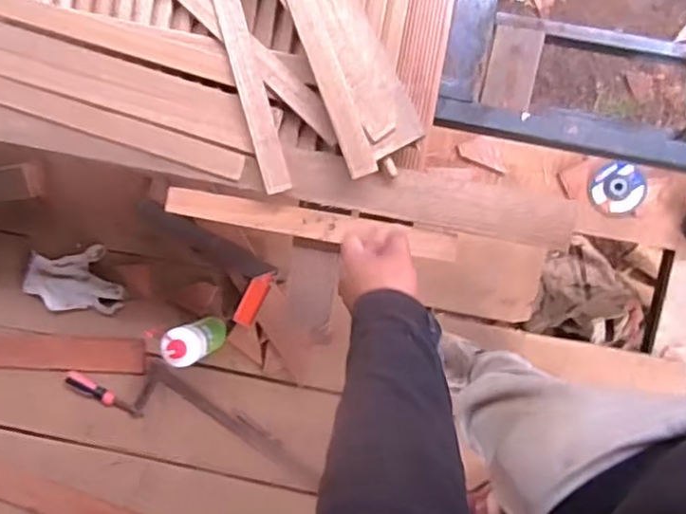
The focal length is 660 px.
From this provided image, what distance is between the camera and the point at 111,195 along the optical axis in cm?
124.1

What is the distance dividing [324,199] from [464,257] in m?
0.52

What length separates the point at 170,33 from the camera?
0.80m

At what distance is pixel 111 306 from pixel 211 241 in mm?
235

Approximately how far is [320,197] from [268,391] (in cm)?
58.7

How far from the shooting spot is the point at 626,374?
121.1 cm

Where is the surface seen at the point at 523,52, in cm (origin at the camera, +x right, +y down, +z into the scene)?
(33.2, -37.7, 121.4)

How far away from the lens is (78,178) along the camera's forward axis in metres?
1.23

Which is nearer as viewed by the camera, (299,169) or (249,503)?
(299,169)

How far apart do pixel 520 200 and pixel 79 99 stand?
2.563 feet

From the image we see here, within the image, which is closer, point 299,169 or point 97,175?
point 299,169

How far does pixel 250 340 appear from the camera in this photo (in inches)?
49.31

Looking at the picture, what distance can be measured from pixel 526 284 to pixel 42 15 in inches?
35.05

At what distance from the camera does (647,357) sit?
1.20 metres

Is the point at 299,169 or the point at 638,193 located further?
the point at 638,193

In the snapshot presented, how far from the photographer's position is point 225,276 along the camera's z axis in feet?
4.14

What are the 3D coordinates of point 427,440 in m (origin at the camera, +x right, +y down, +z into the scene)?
(0.061, 0.132, 0.475)

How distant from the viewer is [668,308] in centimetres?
123.1

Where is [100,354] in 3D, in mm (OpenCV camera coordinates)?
(-475, 190, 1284)

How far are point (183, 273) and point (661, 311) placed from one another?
90.8cm

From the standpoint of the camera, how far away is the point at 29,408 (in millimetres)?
1309
